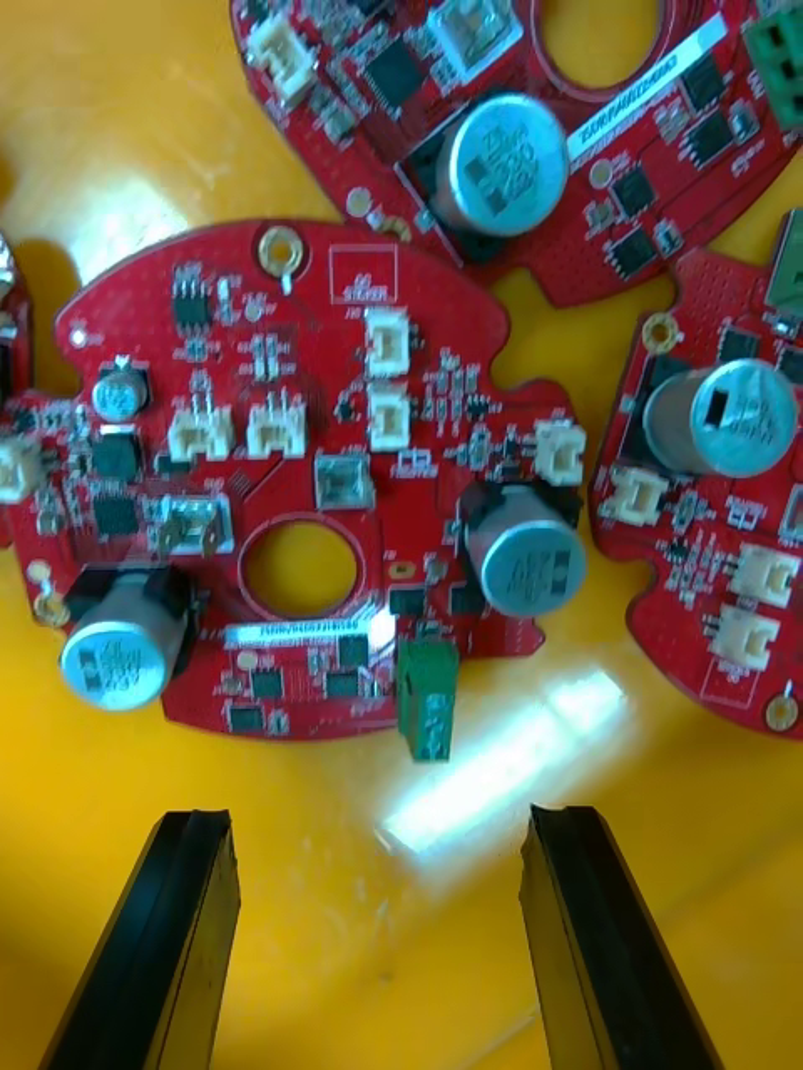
The true length of the small green connector at (425, 677), not its pixel size, is 0.8 inches.
